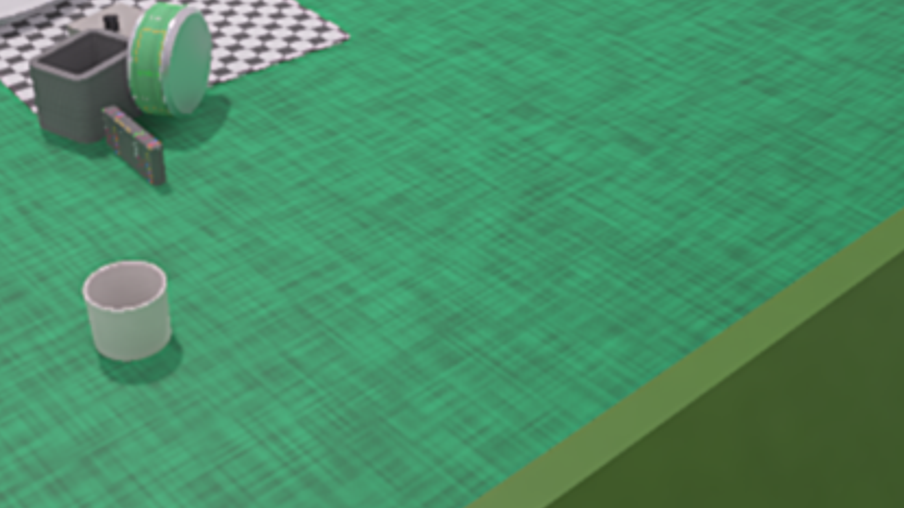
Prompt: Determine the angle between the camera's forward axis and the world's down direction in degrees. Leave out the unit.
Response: 54

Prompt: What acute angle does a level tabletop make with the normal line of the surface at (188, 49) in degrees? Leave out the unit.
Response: 0

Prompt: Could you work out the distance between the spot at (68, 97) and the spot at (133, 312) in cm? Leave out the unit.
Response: 26.6

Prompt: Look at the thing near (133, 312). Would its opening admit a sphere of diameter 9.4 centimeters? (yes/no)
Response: No.

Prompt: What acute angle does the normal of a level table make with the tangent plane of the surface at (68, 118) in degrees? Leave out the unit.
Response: 0

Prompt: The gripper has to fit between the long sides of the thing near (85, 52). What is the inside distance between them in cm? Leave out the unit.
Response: 4.7

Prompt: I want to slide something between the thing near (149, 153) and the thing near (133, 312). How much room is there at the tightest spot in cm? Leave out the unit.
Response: 14.3

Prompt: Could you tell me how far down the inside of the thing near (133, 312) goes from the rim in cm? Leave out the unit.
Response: 3.5

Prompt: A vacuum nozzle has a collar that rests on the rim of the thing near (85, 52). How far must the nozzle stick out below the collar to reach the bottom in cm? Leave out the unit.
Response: 4.8

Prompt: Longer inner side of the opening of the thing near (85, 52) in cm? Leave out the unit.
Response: 6.2

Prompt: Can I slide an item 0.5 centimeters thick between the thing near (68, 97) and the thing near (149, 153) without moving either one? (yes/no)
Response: Yes.

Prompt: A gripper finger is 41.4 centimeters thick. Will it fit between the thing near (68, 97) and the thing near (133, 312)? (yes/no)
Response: No.

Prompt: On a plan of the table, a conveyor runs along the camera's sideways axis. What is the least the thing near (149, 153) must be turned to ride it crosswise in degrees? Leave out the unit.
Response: 41

